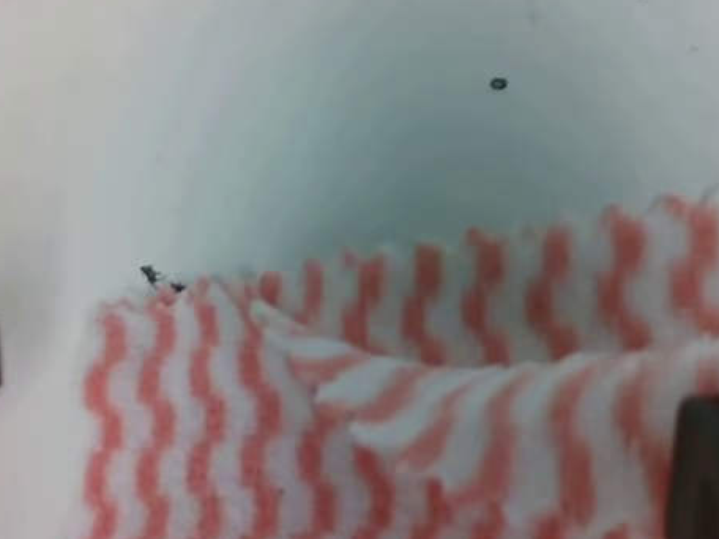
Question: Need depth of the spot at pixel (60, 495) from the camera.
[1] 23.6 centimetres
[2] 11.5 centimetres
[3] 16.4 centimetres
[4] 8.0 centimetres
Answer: [1] 23.6 centimetres

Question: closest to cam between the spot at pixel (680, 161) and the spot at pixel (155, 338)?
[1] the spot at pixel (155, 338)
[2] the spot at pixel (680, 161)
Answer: [2] the spot at pixel (680, 161)

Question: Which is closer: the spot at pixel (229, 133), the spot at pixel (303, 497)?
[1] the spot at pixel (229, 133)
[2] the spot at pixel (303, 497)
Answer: [2] the spot at pixel (303, 497)

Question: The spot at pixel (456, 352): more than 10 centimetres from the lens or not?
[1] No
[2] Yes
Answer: [2] Yes

